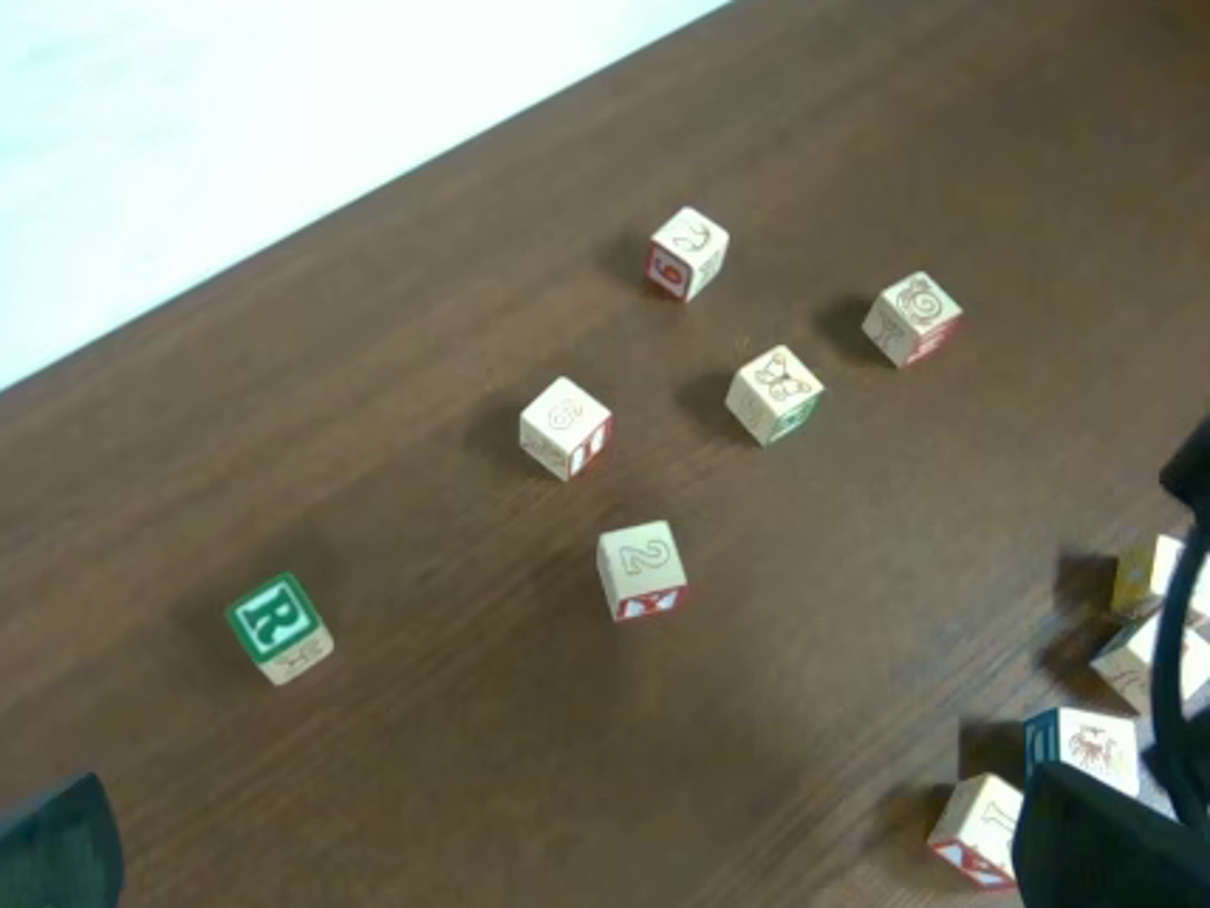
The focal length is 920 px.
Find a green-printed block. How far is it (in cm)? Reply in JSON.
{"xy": [272, 615], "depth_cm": 37.2}
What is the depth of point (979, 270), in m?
0.51
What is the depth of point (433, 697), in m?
0.39
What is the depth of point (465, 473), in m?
0.44
